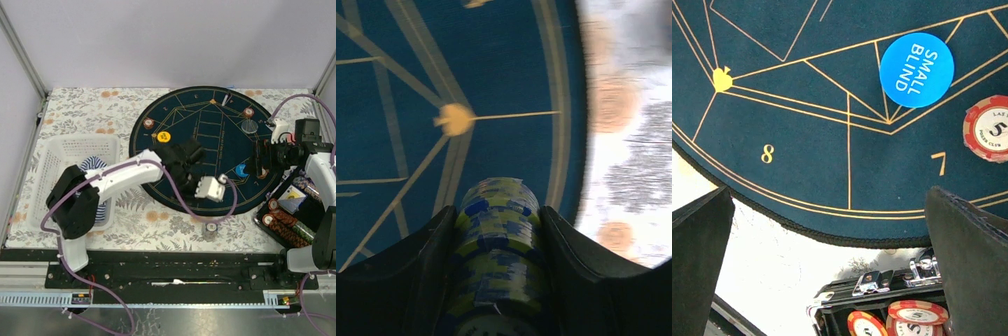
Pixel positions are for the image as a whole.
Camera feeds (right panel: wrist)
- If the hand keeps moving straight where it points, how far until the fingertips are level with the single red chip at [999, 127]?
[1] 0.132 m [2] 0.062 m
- 2
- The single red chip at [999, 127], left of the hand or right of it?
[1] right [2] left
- 1
